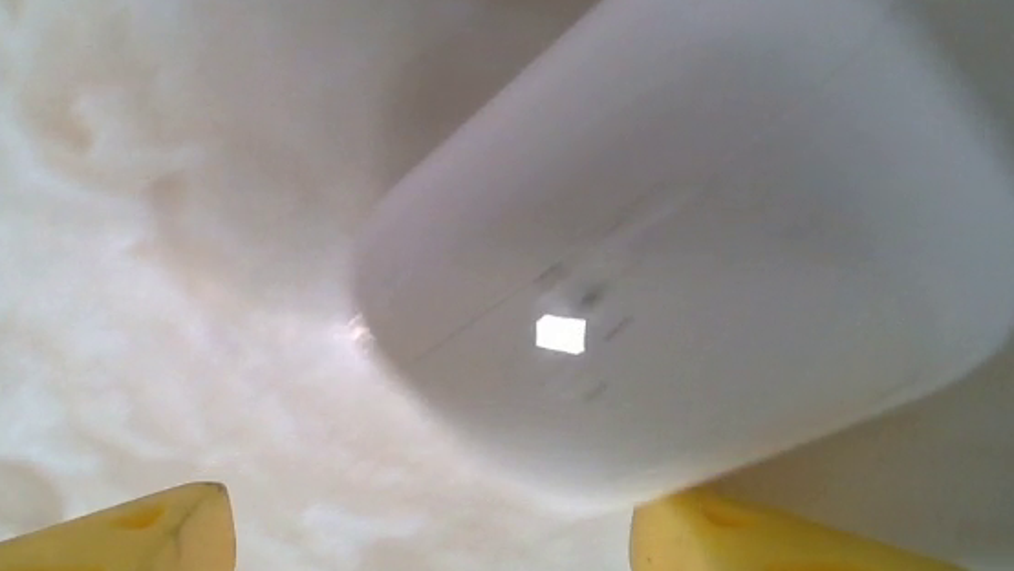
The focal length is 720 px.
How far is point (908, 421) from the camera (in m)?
0.078
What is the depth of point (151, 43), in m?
0.098
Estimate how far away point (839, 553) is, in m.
0.070
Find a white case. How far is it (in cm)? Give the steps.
Pixel: (703, 240)
Endpoints: (536, 61), (851, 421)
Apparent size = √((851 - 536)² + (421 - 61)²) = 478 px
Real size ≈ 5.3 cm
Depth = focal length · real size / apparent size = 720 · 5.3 / 478 = 8.0 cm
